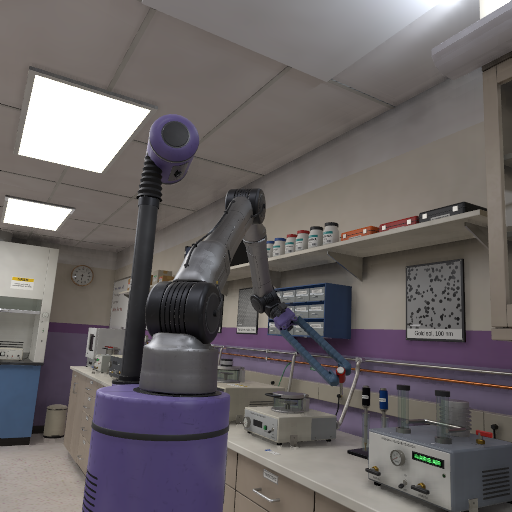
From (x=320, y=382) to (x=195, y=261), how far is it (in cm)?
151.6

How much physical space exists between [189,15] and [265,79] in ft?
1.65

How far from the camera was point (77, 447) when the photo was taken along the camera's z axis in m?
4.37

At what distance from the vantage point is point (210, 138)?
8.815 ft

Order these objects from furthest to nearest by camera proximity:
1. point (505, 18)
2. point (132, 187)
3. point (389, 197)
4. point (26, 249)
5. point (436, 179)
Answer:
point (26, 249) → point (132, 187) → point (389, 197) → point (436, 179) → point (505, 18)

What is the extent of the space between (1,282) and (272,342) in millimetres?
3930

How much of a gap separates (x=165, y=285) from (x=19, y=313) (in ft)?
18.62

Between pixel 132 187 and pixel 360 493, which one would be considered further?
pixel 132 187

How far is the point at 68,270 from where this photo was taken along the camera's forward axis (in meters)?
6.34

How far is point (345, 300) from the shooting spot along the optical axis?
2256 mm

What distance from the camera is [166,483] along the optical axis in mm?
847

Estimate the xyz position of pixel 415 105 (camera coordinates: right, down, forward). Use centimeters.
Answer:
(73.4, -69.3, 209.9)

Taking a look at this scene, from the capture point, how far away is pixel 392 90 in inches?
81.69

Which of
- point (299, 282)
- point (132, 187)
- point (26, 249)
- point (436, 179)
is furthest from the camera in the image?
point (26, 249)

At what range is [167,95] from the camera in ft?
7.33

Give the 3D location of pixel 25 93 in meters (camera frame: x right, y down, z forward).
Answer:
(-1.141, -0.804, 2.255)

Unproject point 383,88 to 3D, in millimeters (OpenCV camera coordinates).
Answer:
(577, -758, 2063)

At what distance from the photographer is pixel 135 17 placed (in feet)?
5.56

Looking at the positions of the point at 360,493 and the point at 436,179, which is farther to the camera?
the point at 436,179

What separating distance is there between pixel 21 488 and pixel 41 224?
104.41 inches

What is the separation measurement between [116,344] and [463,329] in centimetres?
406.1

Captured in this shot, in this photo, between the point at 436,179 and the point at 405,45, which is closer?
the point at 405,45

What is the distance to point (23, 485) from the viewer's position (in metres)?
3.94
